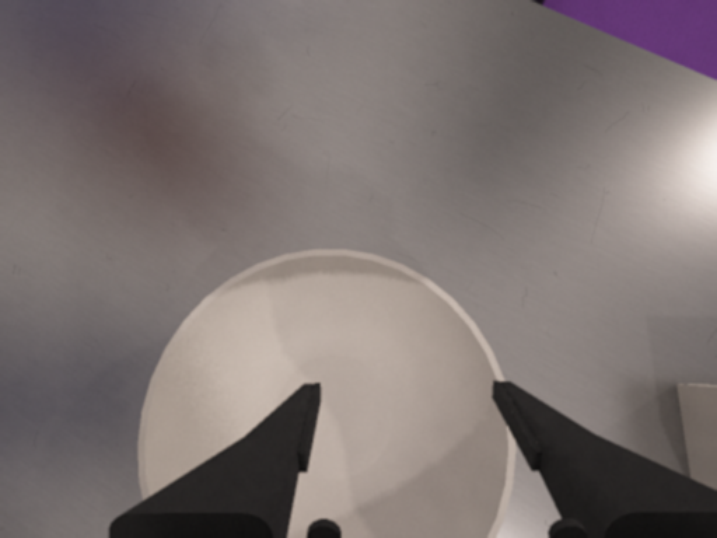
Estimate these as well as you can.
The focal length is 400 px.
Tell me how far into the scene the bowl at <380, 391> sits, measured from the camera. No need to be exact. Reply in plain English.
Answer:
219 millimetres or so.
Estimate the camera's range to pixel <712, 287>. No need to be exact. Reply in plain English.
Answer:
The camera is 232 millimetres from pixel <712, 287>.
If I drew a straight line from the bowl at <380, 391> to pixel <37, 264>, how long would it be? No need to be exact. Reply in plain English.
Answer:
221 millimetres or so.
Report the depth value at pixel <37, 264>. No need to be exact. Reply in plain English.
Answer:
243 millimetres, roughly.
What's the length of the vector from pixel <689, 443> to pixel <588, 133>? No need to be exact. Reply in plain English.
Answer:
roughly 187 millimetres
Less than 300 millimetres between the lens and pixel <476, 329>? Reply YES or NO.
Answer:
YES
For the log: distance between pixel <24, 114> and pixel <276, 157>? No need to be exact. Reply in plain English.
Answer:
About 175 millimetres, straight-line.
